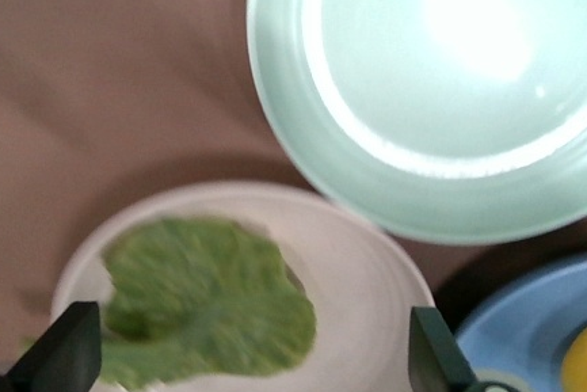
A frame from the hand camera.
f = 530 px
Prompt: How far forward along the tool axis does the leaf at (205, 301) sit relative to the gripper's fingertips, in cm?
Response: 10.6cm or so.

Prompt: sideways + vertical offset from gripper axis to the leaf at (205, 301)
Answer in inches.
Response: Go 1.3in left and 1.4in down.

